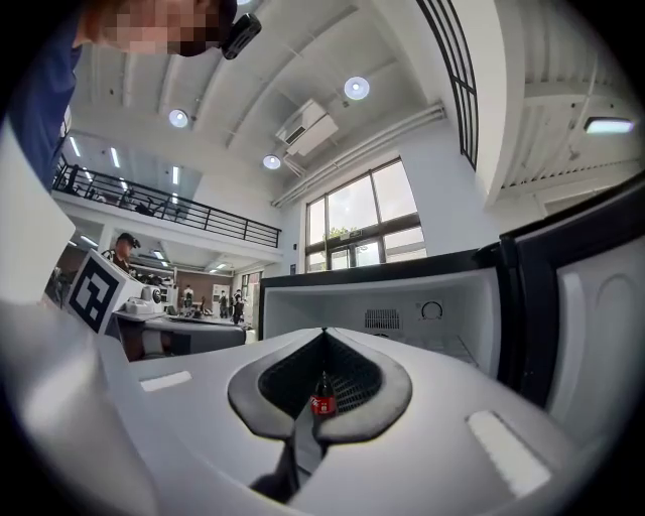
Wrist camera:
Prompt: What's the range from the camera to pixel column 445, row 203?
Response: 2.22 m

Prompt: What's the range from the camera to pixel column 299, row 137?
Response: 3.35 m

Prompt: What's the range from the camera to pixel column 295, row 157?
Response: 4.41 m

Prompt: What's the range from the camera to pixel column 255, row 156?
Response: 4.34 m

